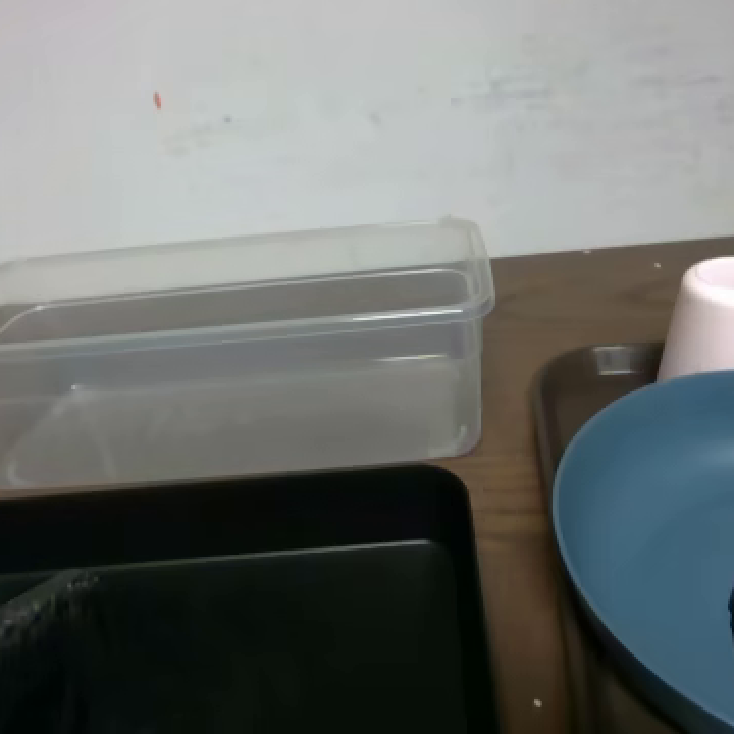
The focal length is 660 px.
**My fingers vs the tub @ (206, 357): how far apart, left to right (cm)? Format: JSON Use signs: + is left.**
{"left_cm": 10.8}

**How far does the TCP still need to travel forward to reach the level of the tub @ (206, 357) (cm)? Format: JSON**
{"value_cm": 22.8}

